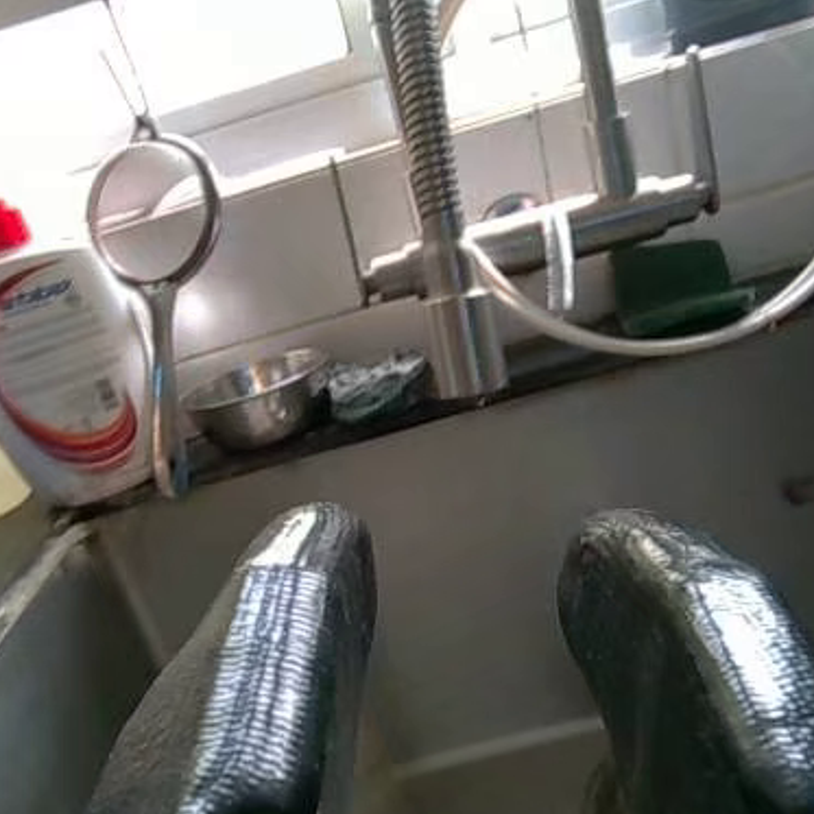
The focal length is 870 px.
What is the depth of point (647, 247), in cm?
49.5
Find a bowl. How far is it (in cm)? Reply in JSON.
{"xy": [262, 402], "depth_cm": 47.1}
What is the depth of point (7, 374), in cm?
45.3
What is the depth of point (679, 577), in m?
0.074
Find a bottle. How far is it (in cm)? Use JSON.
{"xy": [44, 321], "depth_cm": 44.9}
